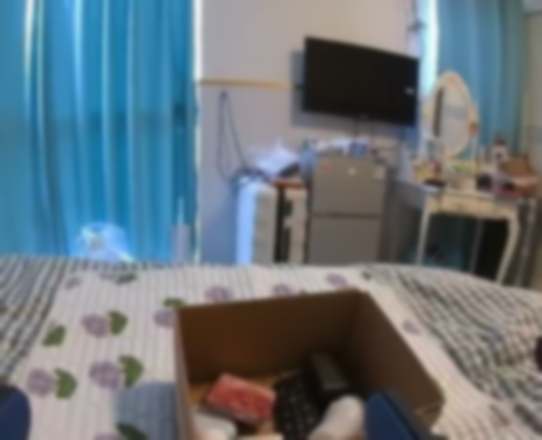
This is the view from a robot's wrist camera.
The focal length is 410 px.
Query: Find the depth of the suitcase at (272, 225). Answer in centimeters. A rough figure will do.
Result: roughly 184 cm
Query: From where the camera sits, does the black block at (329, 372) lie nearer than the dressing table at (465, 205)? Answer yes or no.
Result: yes
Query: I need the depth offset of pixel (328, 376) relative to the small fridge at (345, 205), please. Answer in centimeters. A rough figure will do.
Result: roughly -156 cm
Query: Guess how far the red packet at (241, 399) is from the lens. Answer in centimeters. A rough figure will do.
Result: roughly 39 cm
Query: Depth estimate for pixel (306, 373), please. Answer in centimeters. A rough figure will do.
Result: roughly 46 cm
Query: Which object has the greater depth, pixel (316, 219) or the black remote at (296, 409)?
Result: pixel (316, 219)
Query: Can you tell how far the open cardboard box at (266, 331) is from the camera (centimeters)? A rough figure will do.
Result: roughly 44 cm
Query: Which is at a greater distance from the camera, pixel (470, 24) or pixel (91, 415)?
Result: pixel (470, 24)
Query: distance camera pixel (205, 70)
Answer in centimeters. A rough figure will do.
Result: roughly 202 cm
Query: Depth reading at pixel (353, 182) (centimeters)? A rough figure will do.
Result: roughly 196 cm
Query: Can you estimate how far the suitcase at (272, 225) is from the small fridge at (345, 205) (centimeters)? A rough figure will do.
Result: roughly 39 cm
